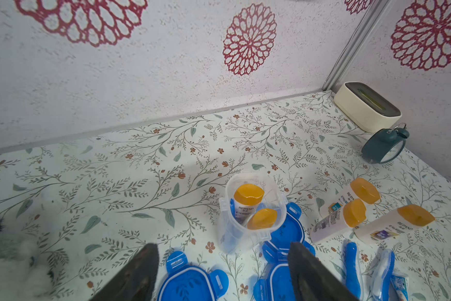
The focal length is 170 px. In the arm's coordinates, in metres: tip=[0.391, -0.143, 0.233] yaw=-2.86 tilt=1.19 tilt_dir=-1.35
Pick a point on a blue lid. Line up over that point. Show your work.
Blue lid: pixel (192, 289)
Going straight down, the gripper lands at: (205, 293)
Gap right in the picture ~ -0.020 m
Gap up in the picture ~ 0.005 m
Picture right, in the arm's axes = (cos(yaw), sin(yaw)) = (cos(-2.86), sin(-2.86)) = (-0.961, -0.278)
Picture up, in the arm's axes = (-sin(yaw), cos(yaw)) = (0.278, -0.961)
Move = gap right * picture right + gap up * picture up = -0.020 * (-0.961, -0.278) + 0.005 * (0.278, -0.961) = (0.021, 0.001) m
New position = tip + move = (0.391, -0.143) + (0.021, 0.001) = (0.412, -0.142) m
Distance to move = sqrt(0.021**2 + 0.001**2) = 0.021 m
Lined up to begin with (within 0.02 m)? 0.021 >= 0.02, so no
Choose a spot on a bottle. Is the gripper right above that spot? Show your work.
Bottle: pixel (407, 219)
Going straight down, the gripper lands at: (205, 293)
Gap right in the picture ~ 0.320 m
Gap up in the picture ~ 0.085 m
Picture right, in the arm's axes = (cos(yaw), sin(yaw)) = (cos(-2.86), sin(-2.86)) = (-0.961, -0.278)
Picture up, in the arm's axes = (-sin(yaw), cos(yaw)) = (0.278, -0.961)
Move = gap right * picture right + gap up * picture up = 0.320 * (-0.961, -0.278) + 0.085 * (0.278, -0.961) = (-0.284, -0.171) m
New position = tip + move = (0.391, -0.143) + (-0.284, -0.171) = (0.107, -0.314) m
Distance to move = sqrt((-0.284)**2 + (-0.171)**2) = 0.332 m
Lined up (within 0.02 m)? 0.332 >= 0.02, so no
